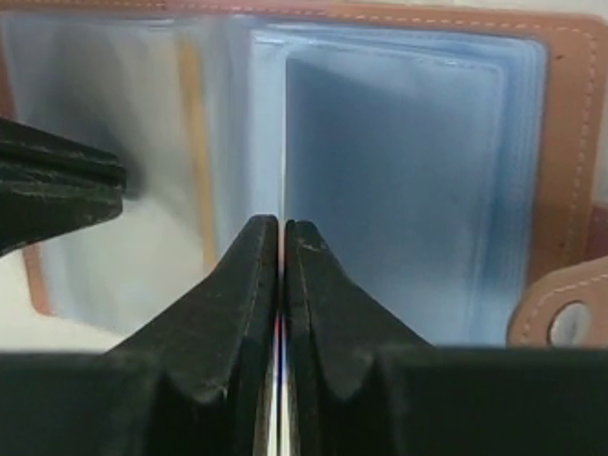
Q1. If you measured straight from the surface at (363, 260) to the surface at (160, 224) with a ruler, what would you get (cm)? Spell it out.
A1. six centimetres

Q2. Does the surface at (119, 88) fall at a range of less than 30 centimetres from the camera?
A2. yes

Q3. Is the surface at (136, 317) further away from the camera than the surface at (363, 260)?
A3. yes

